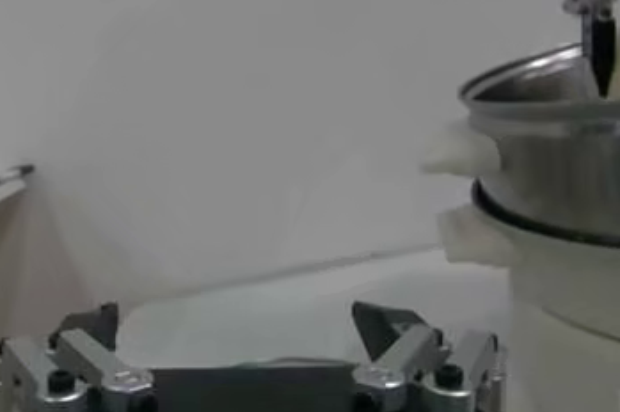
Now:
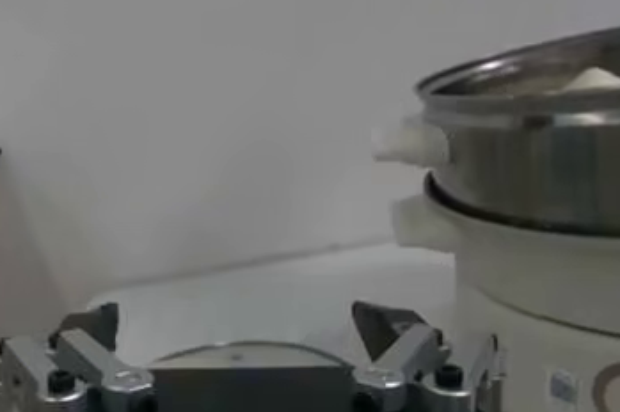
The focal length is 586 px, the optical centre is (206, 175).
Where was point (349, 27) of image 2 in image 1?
[381, 30]
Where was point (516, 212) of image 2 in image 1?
[576, 225]
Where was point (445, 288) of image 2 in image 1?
[499, 304]
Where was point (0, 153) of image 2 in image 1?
[33, 170]
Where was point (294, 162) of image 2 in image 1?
[329, 170]
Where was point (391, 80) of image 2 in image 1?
[428, 83]
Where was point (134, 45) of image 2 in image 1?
[162, 58]
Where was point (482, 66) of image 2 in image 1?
[527, 66]
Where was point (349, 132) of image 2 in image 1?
[385, 137]
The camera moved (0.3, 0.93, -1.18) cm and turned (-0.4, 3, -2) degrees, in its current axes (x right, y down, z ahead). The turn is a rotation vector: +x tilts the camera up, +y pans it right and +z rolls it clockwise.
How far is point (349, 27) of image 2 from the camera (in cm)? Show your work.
In image 1: (381, 30)
Lens distortion: small
Without the rotation = (381, 30) rotated by (0.4, -3, 2) degrees = (353, 33)
Disparity in y = 33 - 27 = 6 px, too small to triangulate
Estimated depth: about 68.6 cm
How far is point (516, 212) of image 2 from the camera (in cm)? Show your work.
In image 1: (576, 225)
Lens distortion: small
Without the rotation = (576, 225) rotated by (0.4, -3, 2) degrees = (532, 231)
Disparity in y = 231 - 212 = 19 px
Pixels from centre = 231 - 175 = 56 px
Depth = (focal length * move down - pixels from centre * move ahead) / disparity = (586 * 0.93 - 56 * (-1.18)) / 19 = (544.98 - (-66.08)) / 19 = 611.06 / 19 = 32.2 cm
